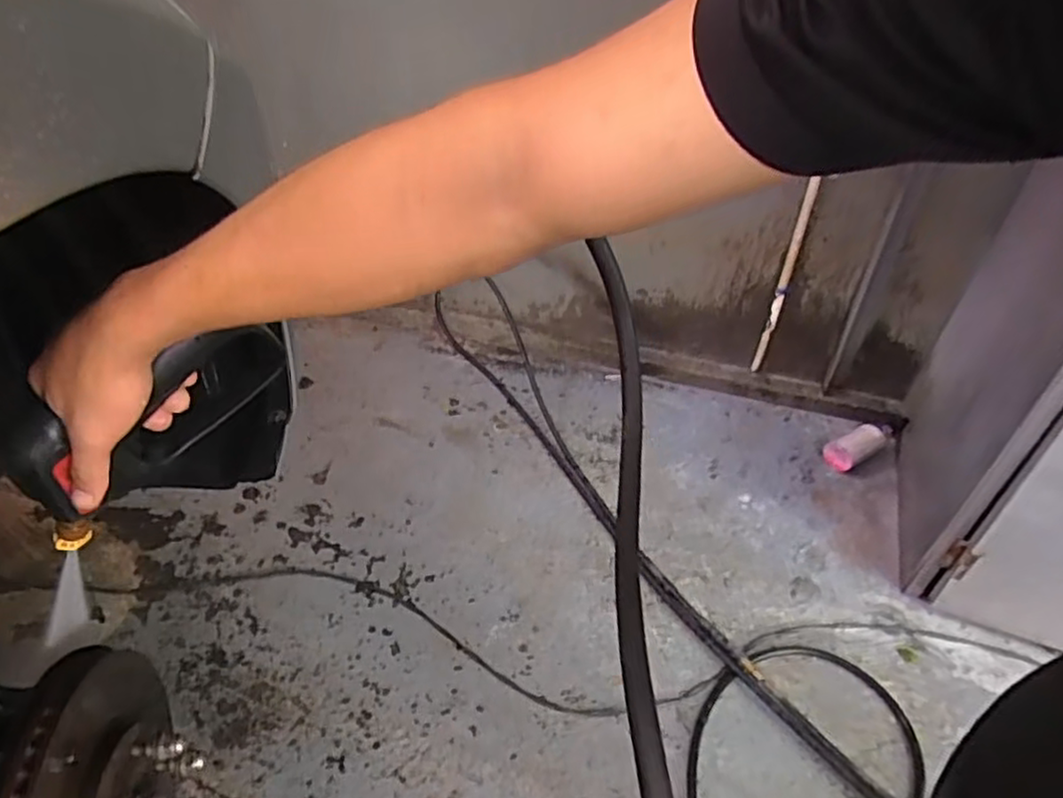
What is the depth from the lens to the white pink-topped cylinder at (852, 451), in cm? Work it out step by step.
Opposite edges: (827, 463), (889, 427)
True span across the line of sight ≈ 16.3 cm
Span in pixels = √((889 − 827)² + (463 − 427)²) = 72 px
Focal length ≈ 680 px
Distance from the camera = focal length × true span ÷ span in pixels = 680 × 16.3 ÷ 72 = 153.9 cm
